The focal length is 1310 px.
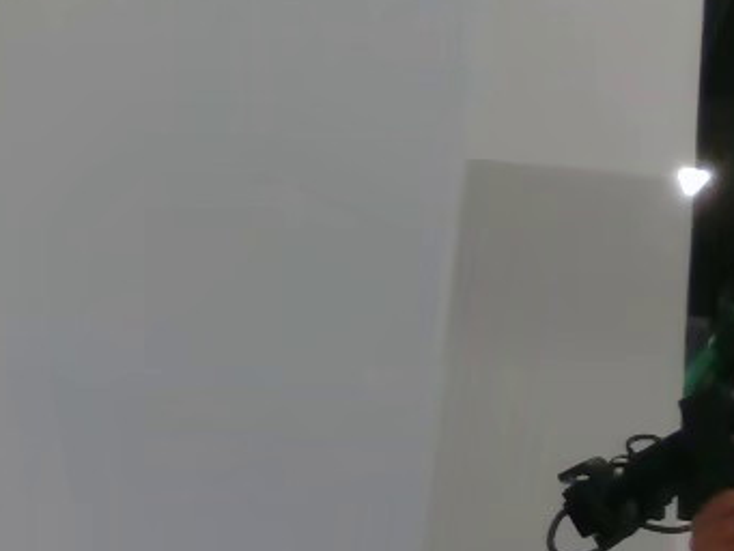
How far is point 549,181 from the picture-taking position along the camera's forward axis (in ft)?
7.103

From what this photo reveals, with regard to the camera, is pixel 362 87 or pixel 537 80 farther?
pixel 537 80

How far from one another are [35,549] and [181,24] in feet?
1.473

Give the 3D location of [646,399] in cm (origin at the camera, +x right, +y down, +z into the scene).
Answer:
(41.9, 18.8, 201.1)

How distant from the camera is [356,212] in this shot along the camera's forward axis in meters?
1.017

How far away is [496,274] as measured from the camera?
2.100 m

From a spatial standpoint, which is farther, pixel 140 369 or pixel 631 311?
pixel 631 311

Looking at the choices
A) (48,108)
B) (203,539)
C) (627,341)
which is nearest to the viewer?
(203,539)

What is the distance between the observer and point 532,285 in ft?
6.866

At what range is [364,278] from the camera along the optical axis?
3.263 ft

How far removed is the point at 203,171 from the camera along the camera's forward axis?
3.368ft

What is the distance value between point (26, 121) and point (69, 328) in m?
0.186

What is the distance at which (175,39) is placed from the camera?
1077 millimetres

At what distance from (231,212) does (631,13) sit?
1452 mm

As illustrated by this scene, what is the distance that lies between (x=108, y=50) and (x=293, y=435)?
36.3 centimetres

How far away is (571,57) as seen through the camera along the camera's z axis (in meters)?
2.262

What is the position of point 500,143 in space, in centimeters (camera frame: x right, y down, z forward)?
(21.8, -21.7, 219.7)

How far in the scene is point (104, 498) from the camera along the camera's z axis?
909mm

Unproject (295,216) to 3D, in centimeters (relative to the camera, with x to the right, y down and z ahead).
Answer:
(-5.5, -4.6, 101.4)

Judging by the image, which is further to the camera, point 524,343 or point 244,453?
point 524,343

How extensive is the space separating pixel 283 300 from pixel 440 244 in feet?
0.421

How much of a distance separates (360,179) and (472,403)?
1.038m

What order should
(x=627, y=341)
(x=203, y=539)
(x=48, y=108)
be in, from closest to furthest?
(x=203, y=539)
(x=48, y=108)
(x=627, y=341)
